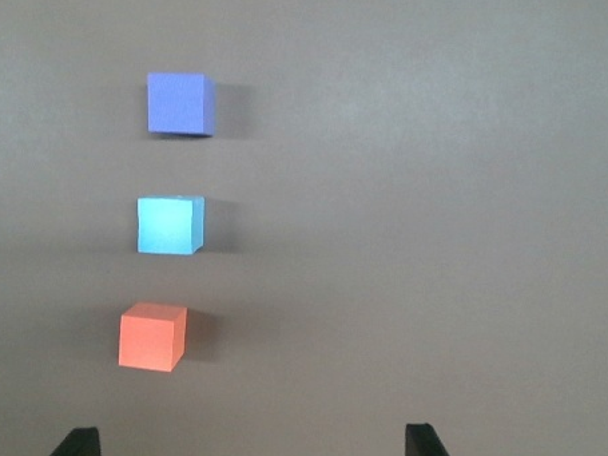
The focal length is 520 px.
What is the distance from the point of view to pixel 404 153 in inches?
23.64

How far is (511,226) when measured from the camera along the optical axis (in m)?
0.609

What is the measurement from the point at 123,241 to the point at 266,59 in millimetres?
275

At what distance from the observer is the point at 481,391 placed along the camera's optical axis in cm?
63.8

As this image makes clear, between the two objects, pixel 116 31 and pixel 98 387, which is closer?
pixel 116 31

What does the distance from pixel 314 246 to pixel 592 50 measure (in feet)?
1.232

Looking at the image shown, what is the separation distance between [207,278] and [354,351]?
0.201 metres

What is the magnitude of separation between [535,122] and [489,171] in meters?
0.073

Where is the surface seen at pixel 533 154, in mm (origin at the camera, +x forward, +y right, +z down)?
(597, 261, -83)

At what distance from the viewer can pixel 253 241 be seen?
62.0 centimetres

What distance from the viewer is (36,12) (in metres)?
0.589

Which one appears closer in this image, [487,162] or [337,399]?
[487,162]

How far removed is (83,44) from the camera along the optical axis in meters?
0.592

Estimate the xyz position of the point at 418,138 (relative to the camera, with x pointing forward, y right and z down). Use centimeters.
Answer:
(59.7, 13.1, -10.2)

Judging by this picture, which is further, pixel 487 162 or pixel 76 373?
pixel 76 373

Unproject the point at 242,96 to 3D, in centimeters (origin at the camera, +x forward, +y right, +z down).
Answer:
(59.6, -7.1, -15.0)

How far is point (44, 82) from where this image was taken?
0.600 m

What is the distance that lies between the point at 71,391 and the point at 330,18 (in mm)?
560

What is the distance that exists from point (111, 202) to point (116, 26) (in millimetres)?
203

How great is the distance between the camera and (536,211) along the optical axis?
0.606m

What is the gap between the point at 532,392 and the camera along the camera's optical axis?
25.05 inches
